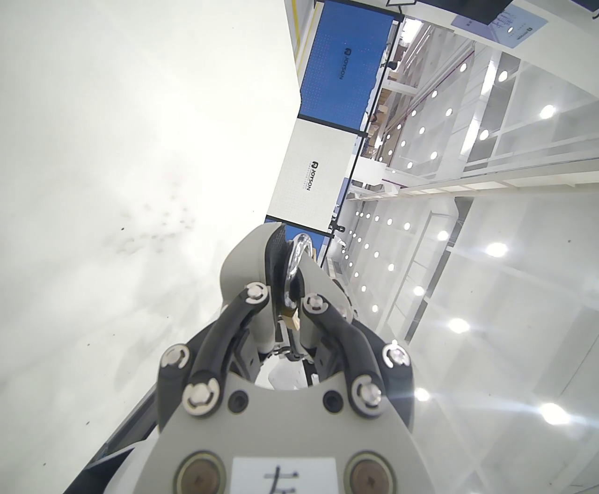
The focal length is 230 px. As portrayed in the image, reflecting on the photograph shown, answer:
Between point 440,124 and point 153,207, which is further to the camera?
point 440,124

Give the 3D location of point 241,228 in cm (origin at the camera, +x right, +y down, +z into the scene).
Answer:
(-11.1, -4.3, 50.2)

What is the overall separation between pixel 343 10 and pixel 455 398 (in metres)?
9.929

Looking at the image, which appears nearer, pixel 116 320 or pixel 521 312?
pixel 116 320

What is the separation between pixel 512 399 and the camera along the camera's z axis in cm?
563.3

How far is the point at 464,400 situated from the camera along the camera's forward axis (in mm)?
6546

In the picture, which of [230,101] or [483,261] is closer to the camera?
[230,101]

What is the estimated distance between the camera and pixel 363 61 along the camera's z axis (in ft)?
8.818

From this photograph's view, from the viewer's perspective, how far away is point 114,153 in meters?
0.140

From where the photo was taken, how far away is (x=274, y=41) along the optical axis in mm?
316

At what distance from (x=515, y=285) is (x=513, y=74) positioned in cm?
677.6

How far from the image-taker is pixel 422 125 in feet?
32.333

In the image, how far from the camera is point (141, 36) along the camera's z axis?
0.126 metres

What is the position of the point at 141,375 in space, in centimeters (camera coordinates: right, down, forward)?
(-20.2, 17.2, 29.0)

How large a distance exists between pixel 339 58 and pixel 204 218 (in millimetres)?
3445

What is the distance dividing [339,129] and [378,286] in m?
8.845

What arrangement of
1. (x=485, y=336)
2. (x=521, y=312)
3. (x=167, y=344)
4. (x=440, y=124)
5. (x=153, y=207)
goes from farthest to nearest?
(x=440, y=124) > (x=485, y=336) > (x=521, y=312) > (x=167, y=344) > (x=153, y=207)

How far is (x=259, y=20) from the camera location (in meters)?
0.252

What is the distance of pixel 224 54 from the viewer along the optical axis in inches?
8.43

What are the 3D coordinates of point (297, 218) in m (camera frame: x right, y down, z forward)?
(0.100, -0.447, 3.423)

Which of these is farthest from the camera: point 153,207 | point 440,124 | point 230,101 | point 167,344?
point 440,124

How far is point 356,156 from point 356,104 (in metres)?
0.656

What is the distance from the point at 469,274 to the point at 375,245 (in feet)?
13.944
